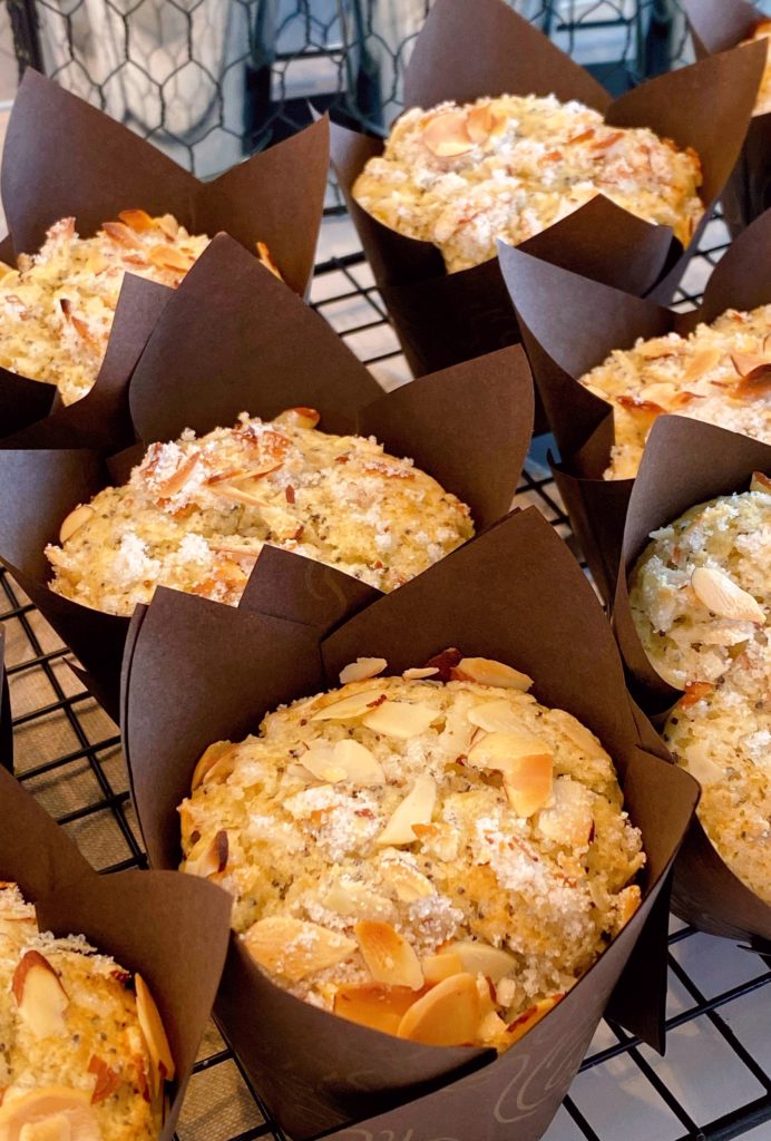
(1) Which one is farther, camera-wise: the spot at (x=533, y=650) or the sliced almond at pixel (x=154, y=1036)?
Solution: the spot at (x=533, y=650)
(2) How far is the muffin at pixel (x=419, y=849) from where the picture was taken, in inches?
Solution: 12.0 inches
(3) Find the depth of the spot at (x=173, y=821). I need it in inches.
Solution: 12.6 inches
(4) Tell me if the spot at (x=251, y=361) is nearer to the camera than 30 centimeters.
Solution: no
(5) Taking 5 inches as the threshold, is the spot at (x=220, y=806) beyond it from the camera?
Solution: yes
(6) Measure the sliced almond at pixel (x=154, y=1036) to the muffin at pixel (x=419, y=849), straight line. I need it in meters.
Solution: 0.052 meters
